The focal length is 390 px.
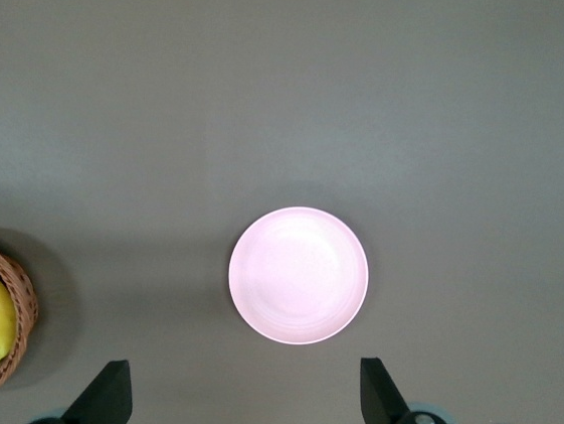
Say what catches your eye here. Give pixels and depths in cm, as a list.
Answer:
- pink plate (298,274): 56.5 cm

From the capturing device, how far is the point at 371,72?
56.2 cm

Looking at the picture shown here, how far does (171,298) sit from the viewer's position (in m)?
0.57

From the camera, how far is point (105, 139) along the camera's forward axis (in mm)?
562

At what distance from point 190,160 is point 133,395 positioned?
36.9 centimetres

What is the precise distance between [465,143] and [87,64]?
557 mm

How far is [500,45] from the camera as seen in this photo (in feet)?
1.84

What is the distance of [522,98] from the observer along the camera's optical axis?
22.26 inches

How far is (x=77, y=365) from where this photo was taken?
0.58 meters

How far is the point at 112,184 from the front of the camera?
1.855 ft

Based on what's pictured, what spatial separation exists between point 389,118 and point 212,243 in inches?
12.32

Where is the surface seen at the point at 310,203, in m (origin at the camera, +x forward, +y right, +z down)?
(0.569, 0.041, -0.011)

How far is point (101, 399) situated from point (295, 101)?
1.639 feet

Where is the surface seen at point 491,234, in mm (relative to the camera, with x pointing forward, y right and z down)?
(574, 306, 33)

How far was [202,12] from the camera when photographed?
556 millimetres
